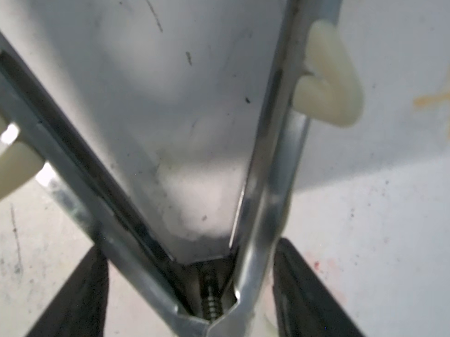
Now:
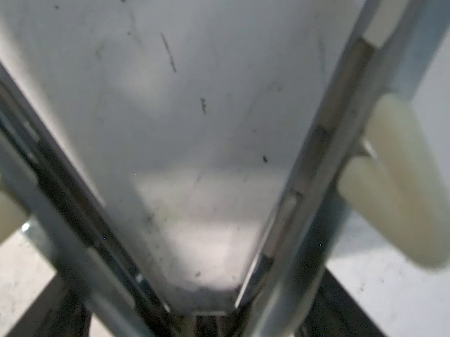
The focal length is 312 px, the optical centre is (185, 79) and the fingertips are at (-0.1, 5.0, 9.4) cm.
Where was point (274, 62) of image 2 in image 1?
[242, 12]
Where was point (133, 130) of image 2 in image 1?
[133, 87]
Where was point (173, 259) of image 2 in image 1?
[180, 206]
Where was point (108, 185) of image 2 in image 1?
[117, 142]
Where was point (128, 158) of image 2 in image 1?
[132, 113]
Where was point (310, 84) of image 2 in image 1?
[274, 27]
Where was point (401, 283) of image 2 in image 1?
[387, 205]
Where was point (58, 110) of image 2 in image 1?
[69, 78]
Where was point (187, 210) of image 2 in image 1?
[187, 157]
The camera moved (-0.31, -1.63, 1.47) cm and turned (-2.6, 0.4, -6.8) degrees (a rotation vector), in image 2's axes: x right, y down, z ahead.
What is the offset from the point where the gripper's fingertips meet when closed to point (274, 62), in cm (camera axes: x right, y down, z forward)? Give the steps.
In image 1: (242, 12)
Lens distortion: small
Without the rotation = (242, 12) rotated by (2.6, -0.4, 6.8) degrees = (249, 4)
Disparity in y = 4 - 62 = -58 px
Pixels from centre = 4 - 79 = -75 px
Depth = (focal length * move down - pixels from centre * move ahead) / disparity = (312 * (-1.63) - (-75) * 1.47) / (-58) = (-508.56 - (-110.25)) / (-58) = -398.31 / (-58) = 6.9 cm
Right of the camera = (x - centre x) * depth / focal length = (274 - 185) * 6.9 / 312 = 2.0 cm
Down from the camera = (y - centre y) * depth / focal length = (62 - 79) * 6.9 / 312 = -0.4 cm
From the fingertips = (right, down, depth) - fingertips = (2.0, -0.4, 6.9) - (-0.1, 5.0, 9.4) = (2.1, -5.4, -2.5) cm
Between the fingers? no
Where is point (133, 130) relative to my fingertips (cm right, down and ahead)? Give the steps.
In image 1: (133, 87)
Lens distortion: small
Without the rotation = (133, 87) rotated by (2.6, -0.4, 6.8) degrees = (131, 67)
Disparity in y = 67 - 130 = -63 px
Pixels from centre = 67 - 79 = -12 px
Depth = (focal length * move down - pixels from centre * move ahead) / disparity = (312 * (-1.63) - (-12) * 1.47) / (-63) = (-508.56 - (-17.64)) / (-63) = -490.92 / (-63) = 7.8 cm
Right of the camera = (x - centre x) * depth / focal length = (133 - 185) * 7.8 / 312 = -1.3 cm
Down from the camera = (y - centre y) * depth / focal length = (130 - 79) * 7.8 / 312 = 1.3 cm
From the fingertips = (right, down, depth) - fingertips = (-1.3, 1.3, 7.8) - (-0.1, 5.0, 9.4) = (-1.2, -3.7, -1.6) cm
Between the fingers? no
